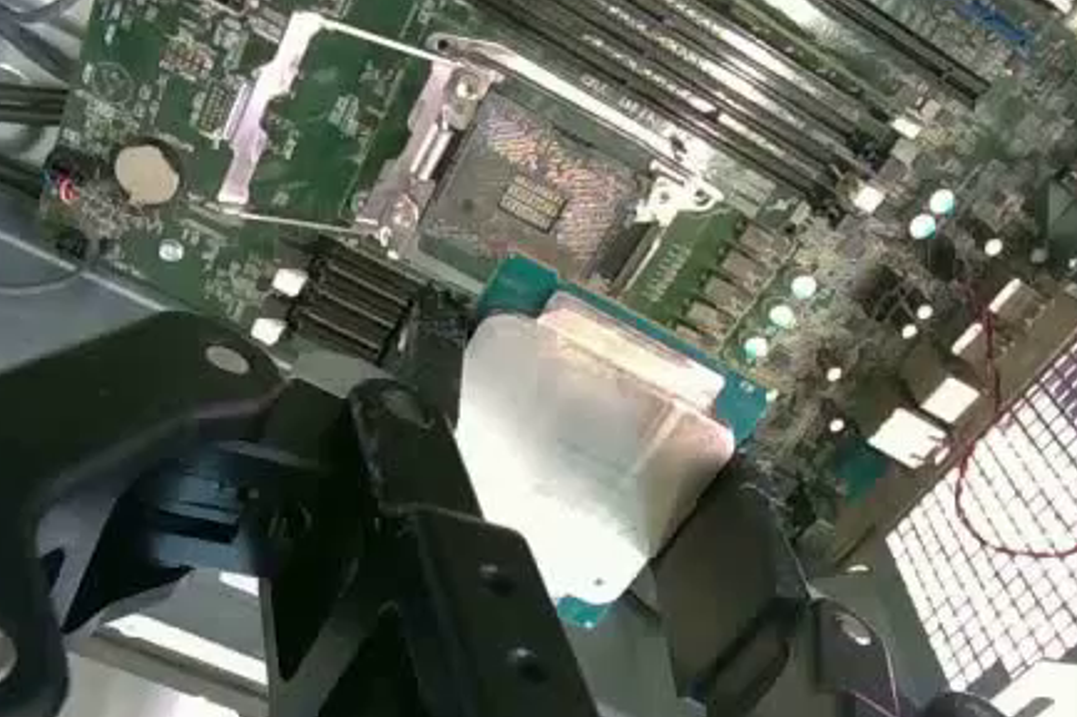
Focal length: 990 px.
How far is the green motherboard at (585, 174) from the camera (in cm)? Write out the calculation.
Real size ≈ 31.5 cm
Endpoints: (48, 174), (1053, 174)
Size in the image = 1053 − 48 = 1005 px
Depth = focal length × real size / size in the image = 990 × 31.5 / 1005 = 31.0 cm
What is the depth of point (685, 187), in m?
0.314
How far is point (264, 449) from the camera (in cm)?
10.1
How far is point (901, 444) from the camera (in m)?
0.336
